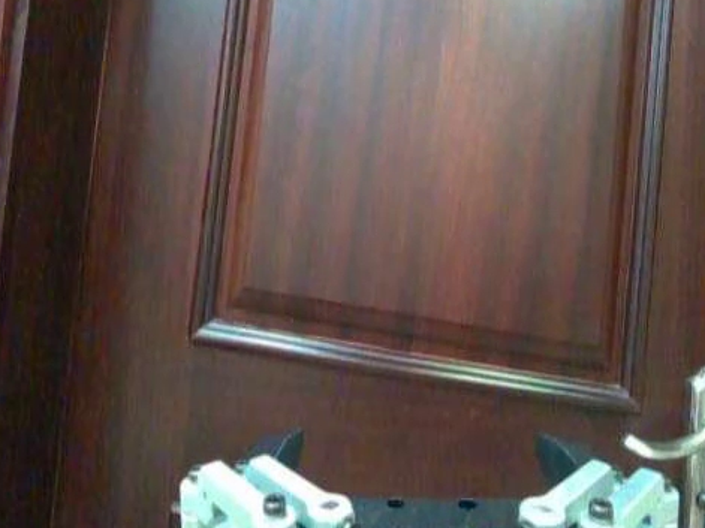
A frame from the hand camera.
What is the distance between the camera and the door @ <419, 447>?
446 millimeters or so.
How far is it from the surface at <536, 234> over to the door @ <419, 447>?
Around 187 millimeters, point to point.
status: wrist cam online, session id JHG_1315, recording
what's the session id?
JHG_1315
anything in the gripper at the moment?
No, there's nothing between the fingers.
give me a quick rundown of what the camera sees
A dark reddish-brown wooden door with a raised rectangular panel fills most of the view. A metal handle is partly visible at the lower right edge. Two pale gripper fingers with black tips stick up from the bottom.
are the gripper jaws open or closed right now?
The jaws are open, with a wide gap between them.
